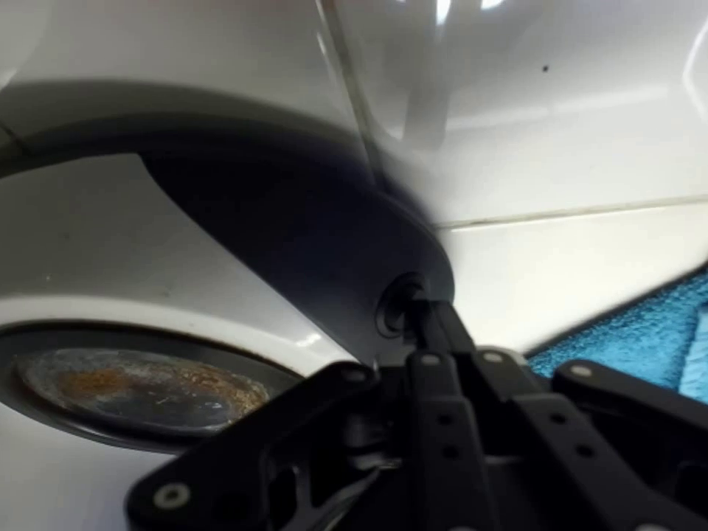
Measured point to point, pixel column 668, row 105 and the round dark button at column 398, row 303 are 3.7 inches apart.
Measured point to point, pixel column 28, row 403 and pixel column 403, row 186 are 7.0 inches apart.
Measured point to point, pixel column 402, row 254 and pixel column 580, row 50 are 3.0 inches apart.
